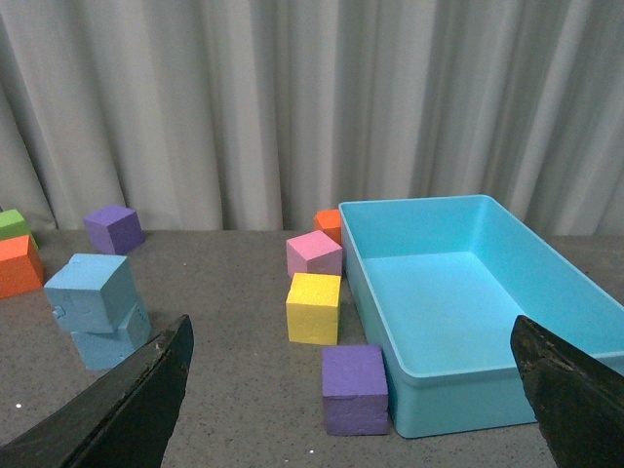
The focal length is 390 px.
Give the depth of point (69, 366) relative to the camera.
Its depth is about 0.445 m.
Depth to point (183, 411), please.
The depth is 0.392 m.
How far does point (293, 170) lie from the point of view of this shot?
Around 0.718 m.
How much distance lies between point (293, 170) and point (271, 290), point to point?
About 0.254 m apart.
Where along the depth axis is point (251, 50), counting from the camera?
Point (251, 50) sits about 0.569 m away.
